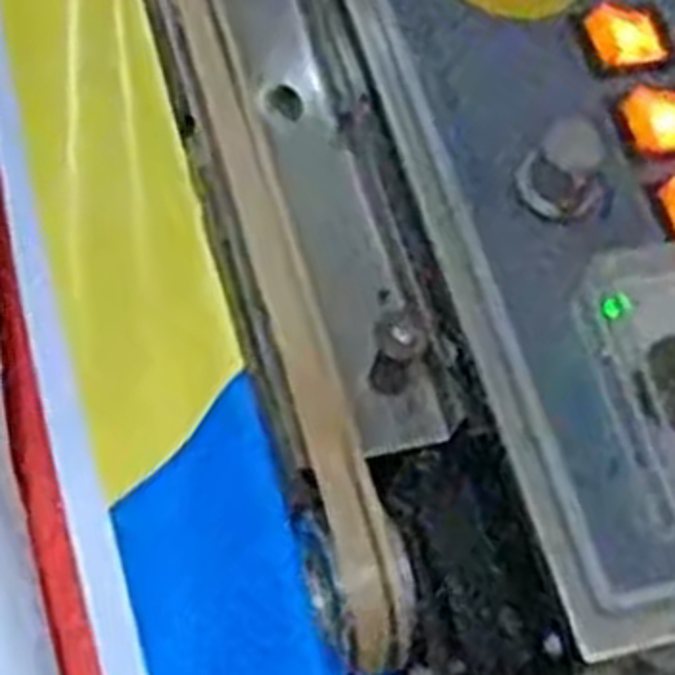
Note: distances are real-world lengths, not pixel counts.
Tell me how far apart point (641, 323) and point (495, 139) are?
76 mm

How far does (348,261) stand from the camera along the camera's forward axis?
0.45m

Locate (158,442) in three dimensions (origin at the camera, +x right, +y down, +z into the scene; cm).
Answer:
(-6.0, 3.5, 49.7)

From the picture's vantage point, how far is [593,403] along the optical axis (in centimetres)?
40.8

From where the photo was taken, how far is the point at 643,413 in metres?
0.41

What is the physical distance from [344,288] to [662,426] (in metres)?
0.10

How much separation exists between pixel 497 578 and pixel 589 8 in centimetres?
18.6

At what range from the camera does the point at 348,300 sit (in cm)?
44.8

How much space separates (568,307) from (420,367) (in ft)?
0.15

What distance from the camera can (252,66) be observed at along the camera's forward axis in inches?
19.04

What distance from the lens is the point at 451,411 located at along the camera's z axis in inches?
16.98

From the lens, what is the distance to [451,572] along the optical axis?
1.381 ft

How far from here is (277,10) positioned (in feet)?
1.61

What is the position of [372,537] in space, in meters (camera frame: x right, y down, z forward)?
(0.010, 0.055, 0.414)

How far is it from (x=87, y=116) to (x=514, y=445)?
0.23 m

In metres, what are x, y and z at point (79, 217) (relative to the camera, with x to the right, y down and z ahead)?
(-0.093, -0.043, 0.538)

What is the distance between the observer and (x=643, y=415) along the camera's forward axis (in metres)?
0.41
